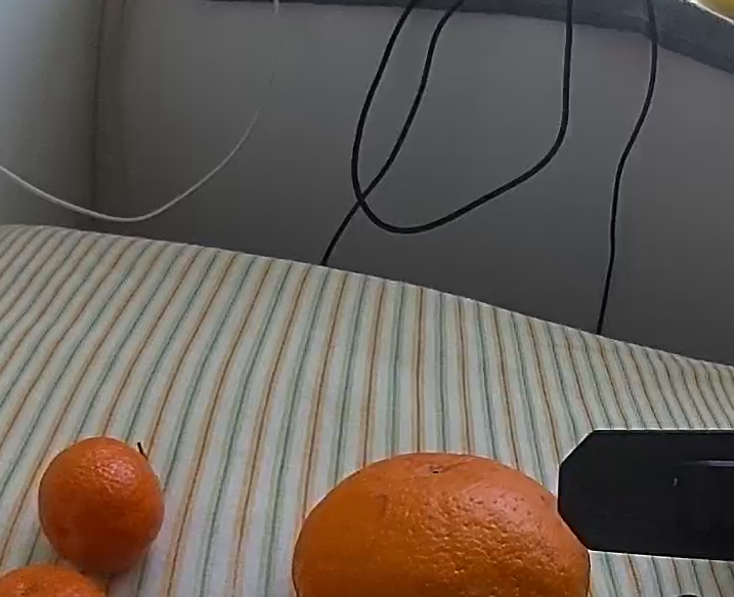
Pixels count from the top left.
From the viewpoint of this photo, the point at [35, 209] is 0.373 m away.
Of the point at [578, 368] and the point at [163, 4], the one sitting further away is the point at [163, 4].
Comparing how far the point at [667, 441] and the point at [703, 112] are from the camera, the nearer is the point at [667, 441].
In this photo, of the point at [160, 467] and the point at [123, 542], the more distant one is the point at [160, 467].
